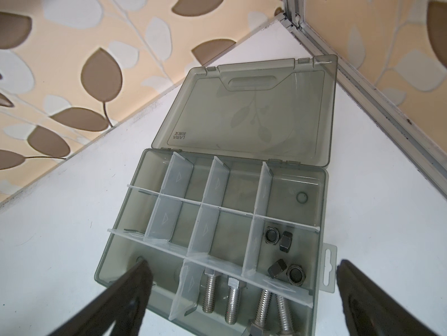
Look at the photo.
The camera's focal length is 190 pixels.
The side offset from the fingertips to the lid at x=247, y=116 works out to 11 millimetres right.
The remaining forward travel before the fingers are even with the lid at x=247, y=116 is 270 millimetres.
